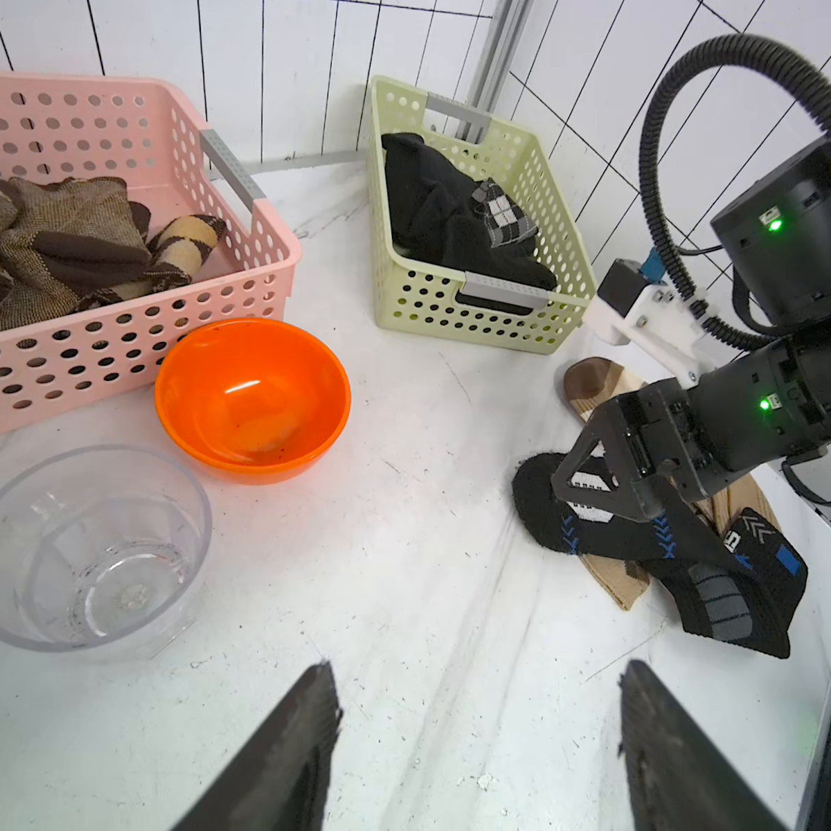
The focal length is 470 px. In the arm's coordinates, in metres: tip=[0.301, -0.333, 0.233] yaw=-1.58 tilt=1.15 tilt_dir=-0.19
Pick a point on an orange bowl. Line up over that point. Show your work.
Orange bowl: pixel (252, 393)
Going straight down, the gripper lands at: (319, 751)
Gap right in the picture ~ -0.084 m
Gap up in the picture ~ 0.193 m
Picture right, in the arm's axes = (cos(yaw), sin(yaw)) = (cos(-1.58), sin(-1.58)) = (-0.009, -1.000)
Picture up, in the arm's axes = (-sin(yaw), cos(yaw)) = (1.000, -0.009)
Move = gap right * picture right + gap up * picture up = -0.084 * (-0.009, -1.000) + 0.193 * (1.000, -0.009) = (0.194, 0.082) m
New position = tip + move = (0.301, -0.333) + (0.194, 0.082) = (0.495, -0.251) m
Length of the move = sqrt(0.194**2 + 0.082**2) = 0.211 m
Lined up before the move (within 0.02 m)? 0.211 >= 0.02, so no
